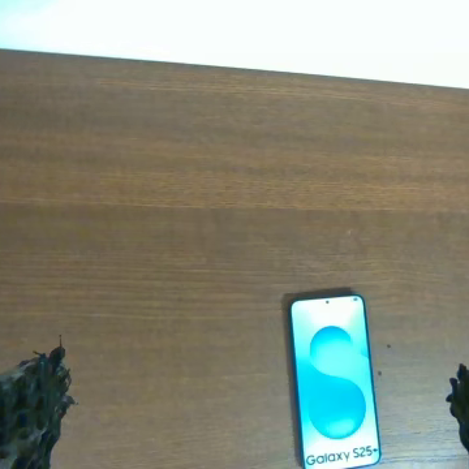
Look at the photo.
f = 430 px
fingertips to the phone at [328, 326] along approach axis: 0.253 m
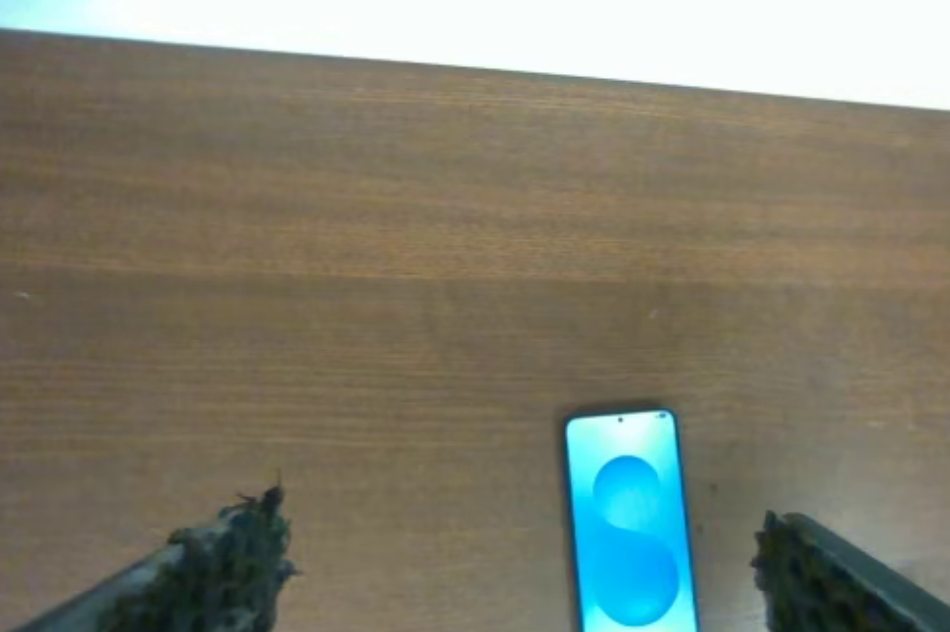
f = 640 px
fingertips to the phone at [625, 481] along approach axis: 0.245 m
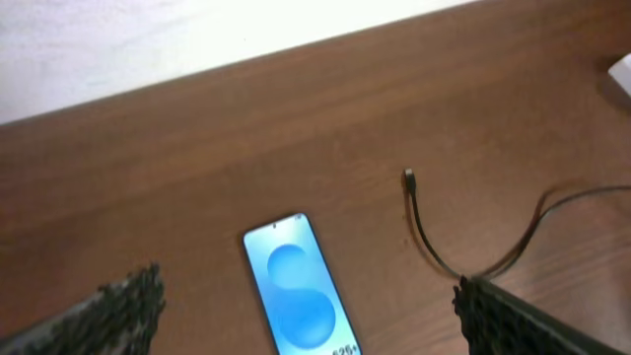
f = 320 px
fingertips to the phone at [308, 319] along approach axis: 0.153 m
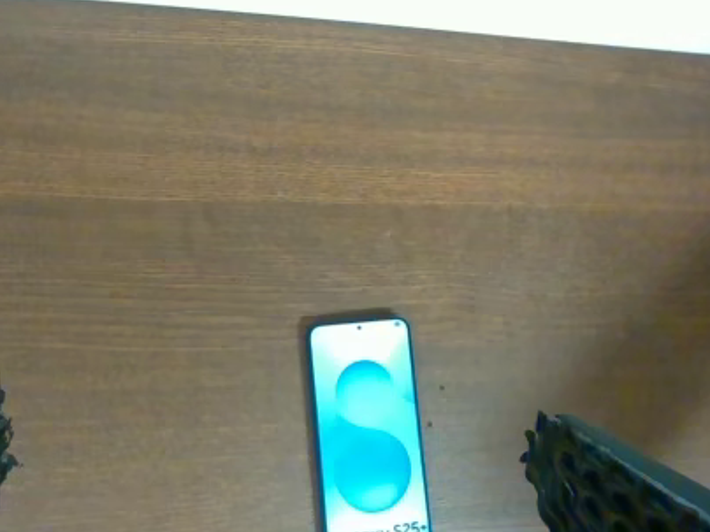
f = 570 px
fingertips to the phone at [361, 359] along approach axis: 0.254 m
